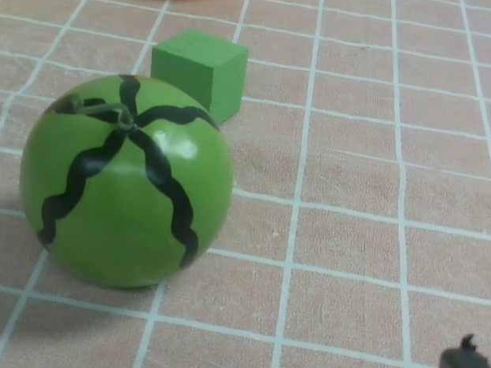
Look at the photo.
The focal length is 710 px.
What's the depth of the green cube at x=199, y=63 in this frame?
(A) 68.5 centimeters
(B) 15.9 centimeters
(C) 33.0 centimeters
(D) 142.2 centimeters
C
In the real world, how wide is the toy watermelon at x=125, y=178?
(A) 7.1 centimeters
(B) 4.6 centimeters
A
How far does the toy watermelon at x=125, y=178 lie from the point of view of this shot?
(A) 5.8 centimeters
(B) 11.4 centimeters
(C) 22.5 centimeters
C
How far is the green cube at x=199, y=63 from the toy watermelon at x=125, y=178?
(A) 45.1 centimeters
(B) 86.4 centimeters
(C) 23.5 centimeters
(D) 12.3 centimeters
D
